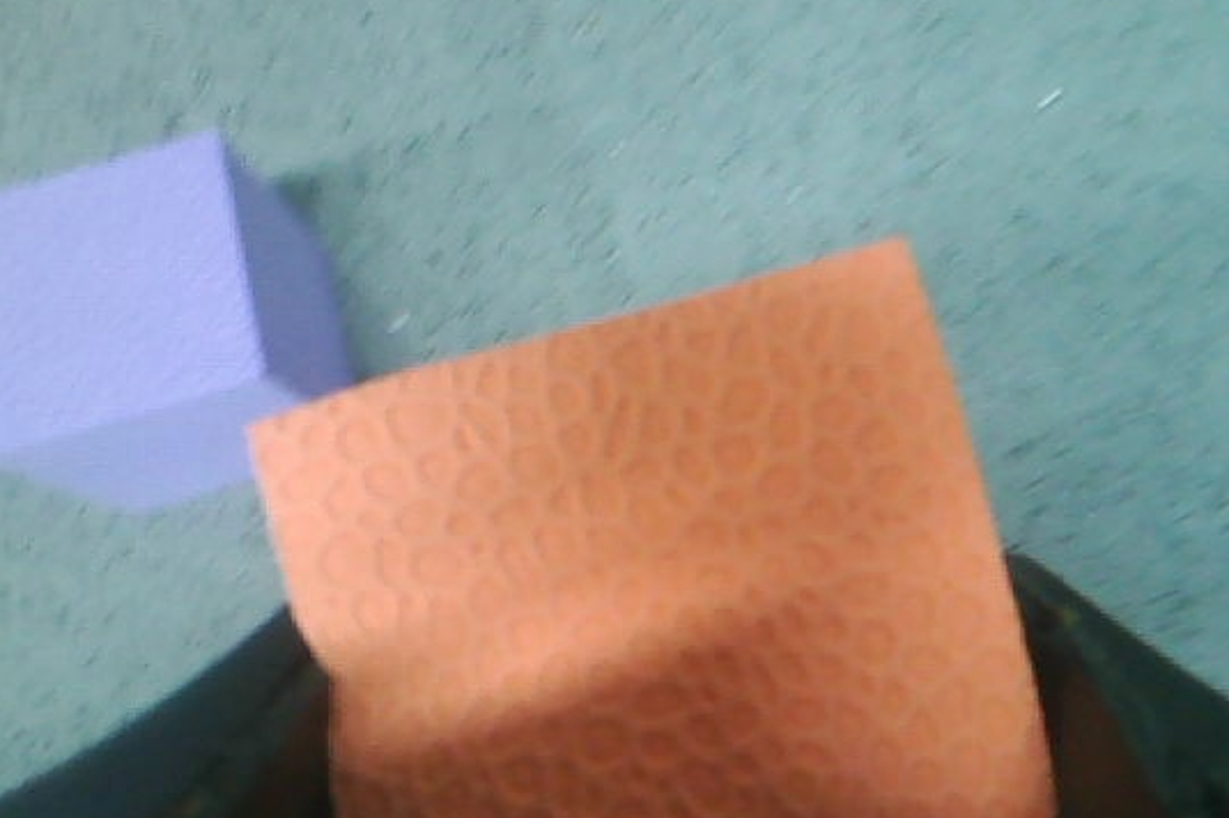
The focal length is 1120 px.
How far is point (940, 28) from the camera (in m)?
0.303
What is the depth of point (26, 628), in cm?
27.4
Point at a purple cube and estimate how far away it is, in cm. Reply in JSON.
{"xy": [150, 297], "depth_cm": 23.1}
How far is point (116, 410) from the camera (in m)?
0.224
